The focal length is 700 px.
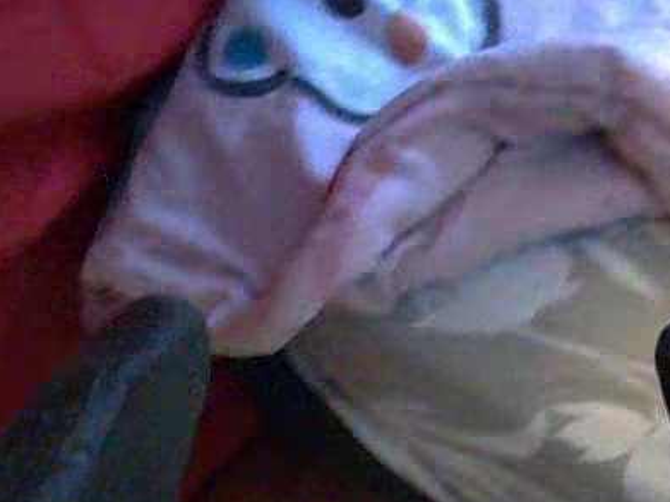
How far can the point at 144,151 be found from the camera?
39.4 centimetres

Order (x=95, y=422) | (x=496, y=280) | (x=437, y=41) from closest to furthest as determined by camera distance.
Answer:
(x=95, y=422) → (x=496, y=280) → (x=437, y=41)

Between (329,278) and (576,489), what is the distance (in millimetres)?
178

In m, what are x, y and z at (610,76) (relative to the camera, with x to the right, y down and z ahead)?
(0.115, -0.073, 0.287)

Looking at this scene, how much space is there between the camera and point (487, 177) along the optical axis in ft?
1.06

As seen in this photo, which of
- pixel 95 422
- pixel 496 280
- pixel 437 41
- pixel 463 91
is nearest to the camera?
pixel 95 422

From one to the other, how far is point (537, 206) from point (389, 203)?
0.07m

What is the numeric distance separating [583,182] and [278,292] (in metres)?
0.15

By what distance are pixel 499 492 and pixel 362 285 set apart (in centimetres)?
18.6

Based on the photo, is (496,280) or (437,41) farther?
(437,41)

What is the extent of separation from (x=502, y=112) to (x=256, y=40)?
14.5 centimetres

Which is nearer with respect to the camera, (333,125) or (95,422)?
(95,422)

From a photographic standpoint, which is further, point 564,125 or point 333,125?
point 333,125

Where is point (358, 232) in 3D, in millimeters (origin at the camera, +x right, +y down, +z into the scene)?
(11, -8, 303)

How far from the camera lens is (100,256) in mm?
397

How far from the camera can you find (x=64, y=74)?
11.91 inches

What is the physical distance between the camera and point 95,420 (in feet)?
0.23

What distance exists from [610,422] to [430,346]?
9.6 cm

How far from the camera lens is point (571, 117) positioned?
1.015 ft

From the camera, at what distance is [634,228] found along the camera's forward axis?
33.9cm

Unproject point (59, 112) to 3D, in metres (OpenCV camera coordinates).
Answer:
(-0.120, -0.061, 0.320)

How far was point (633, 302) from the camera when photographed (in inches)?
13.04

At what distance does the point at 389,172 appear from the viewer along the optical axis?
306 mm
